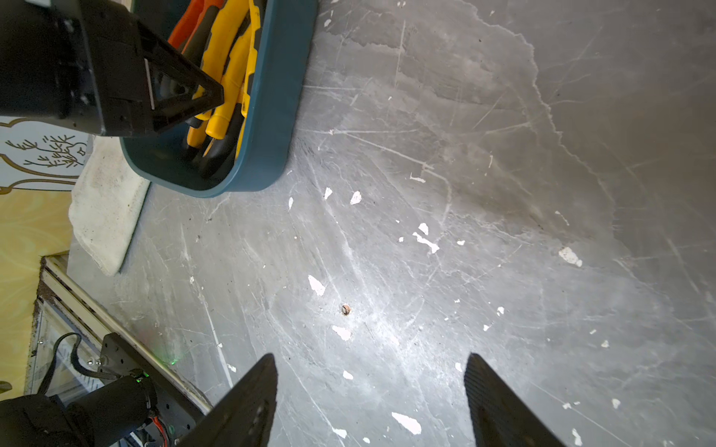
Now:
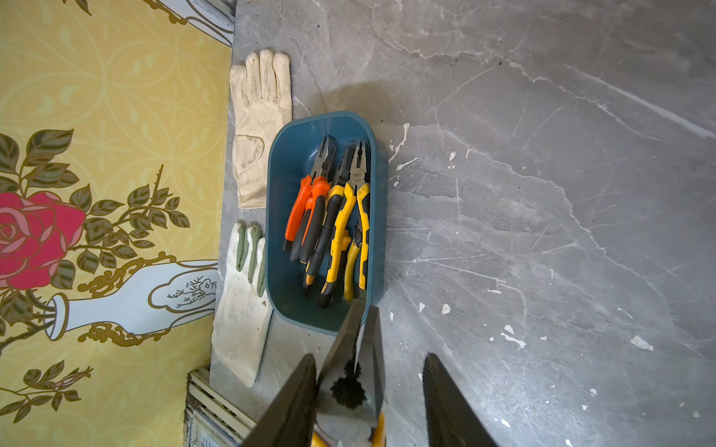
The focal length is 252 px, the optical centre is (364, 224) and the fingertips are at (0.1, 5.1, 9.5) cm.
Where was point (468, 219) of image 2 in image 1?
[408, 80]
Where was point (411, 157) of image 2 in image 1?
out of view
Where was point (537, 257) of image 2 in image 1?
[478, 138]
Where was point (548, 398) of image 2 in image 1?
[448, 314]
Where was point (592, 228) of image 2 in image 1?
[553, 105]
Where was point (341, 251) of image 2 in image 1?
[235, 104]
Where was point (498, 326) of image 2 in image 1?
[412, 223]
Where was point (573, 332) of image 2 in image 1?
[496, 237]
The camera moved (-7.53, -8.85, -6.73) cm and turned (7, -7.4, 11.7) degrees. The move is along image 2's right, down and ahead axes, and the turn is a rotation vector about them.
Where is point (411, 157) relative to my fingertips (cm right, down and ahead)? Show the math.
In image 1: out of view, so can't triangulate
Depth ~ 31.4 cm
Right of the camera ~ 5.9 cm
Down from the camera ~ -7.8 cm
Offset = (right, down, depth) - fingertips = (5.9, -7.8, 31.4) - (0.1, 5.1, 9.5) = (5.8, -12.9, 21.9) cm
Is that point where the fingertips would close? no
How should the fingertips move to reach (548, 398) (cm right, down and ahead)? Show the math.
In image 1: (448, 314)
Lens distortion: small, but non-square pixels can throw off triangulation
Depth ~ 25.1 cm
Right of the camera ~ 18.3 cm
Down from the camera ~ 16.2 cm
Offset = (right, down, depth) - fingertips = (18.3, 16.2, 25.1) - (0.1, 5.1, 9.5) = (18.2, 11.1, 15.6) cm
Is that point where the fingertips would close? no
